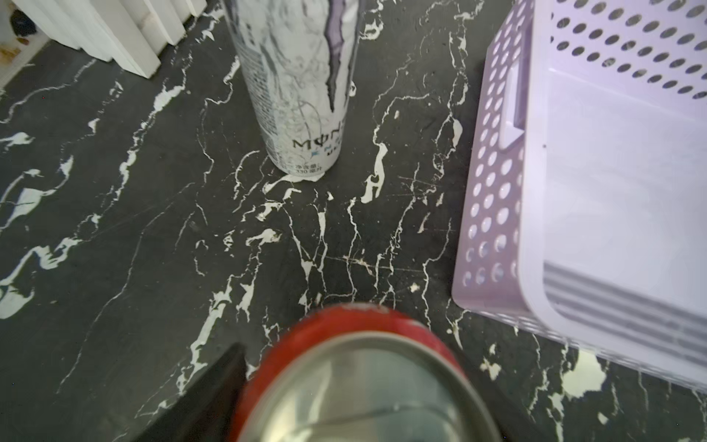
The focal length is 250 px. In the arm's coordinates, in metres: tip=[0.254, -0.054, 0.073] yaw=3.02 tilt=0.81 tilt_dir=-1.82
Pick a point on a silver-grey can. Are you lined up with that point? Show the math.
Silver-grey can: pixel (295, 88)
Where the gripper would land if lowered straight down: (333, 336)
Gap right in the picture ~ -0.024 m
Gap up in the picture ~ 0.098 m
Picture right, in the arm's axes = (cos(yaw), sin(yaw)) = (cos(3.02), sin(3.02)) = (-0.993, 0.121)
Picture up, in the arm's axes = (-sin(yaw), cos(yaw)) = (-0.121, -0.993)
Move = gap right * picture right + gap up * picture up = -0.024 * (-0.993, 0.121) + 0.098 * (-0.121, -0.993) = (0.012, -0.100) m
New position = tip + move = (0.254, -0.054) + (0.012, -0.100) = (0.266, -0.154) m
Length of the move = sqrt(0.012**2 + (-0.100)**2) = 0.101 m
Lined up (within 0.02 m)? 0.101 >= 0.02, so no
